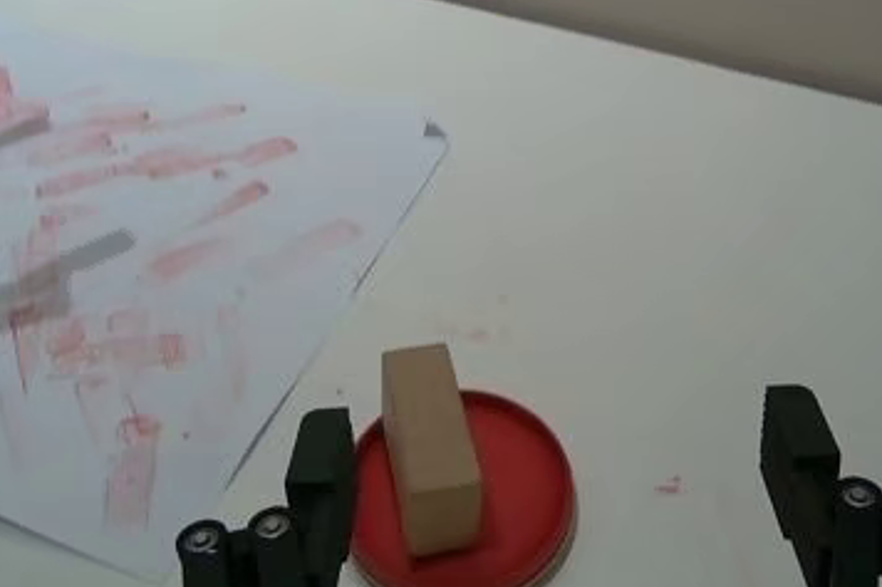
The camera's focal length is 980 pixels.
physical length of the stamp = 5 centimetres
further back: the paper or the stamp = The paper
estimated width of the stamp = 2 centimetres
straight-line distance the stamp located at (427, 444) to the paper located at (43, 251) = 19 centimetres
